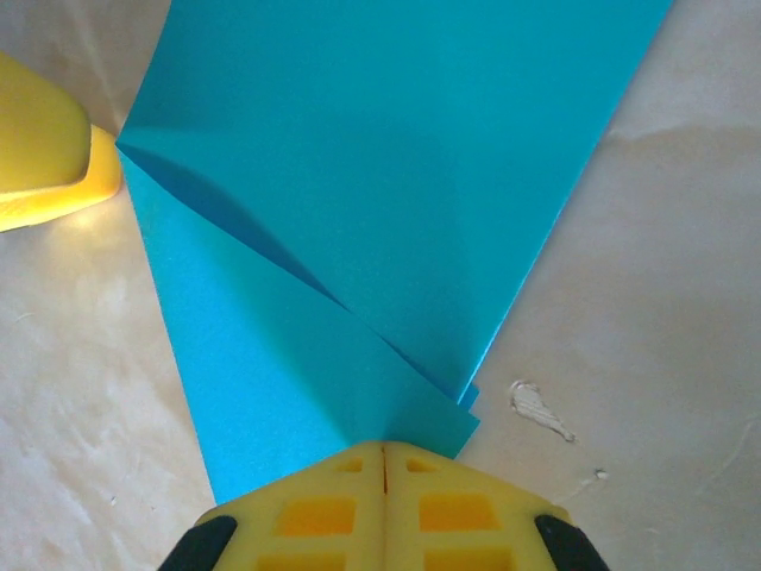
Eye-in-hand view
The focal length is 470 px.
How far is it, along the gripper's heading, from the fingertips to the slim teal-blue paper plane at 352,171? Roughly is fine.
It's 0.02 meters.
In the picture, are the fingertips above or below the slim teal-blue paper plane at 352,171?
The fingertips appear below the slim teal-blue paper plane at 352,171 in the picture.
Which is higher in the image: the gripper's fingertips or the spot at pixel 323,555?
The gripper's fingertips are higher in the image.
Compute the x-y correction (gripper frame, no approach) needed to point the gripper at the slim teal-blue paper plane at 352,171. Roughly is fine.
Move 0.01 meters to the left and 0.05 meters up.
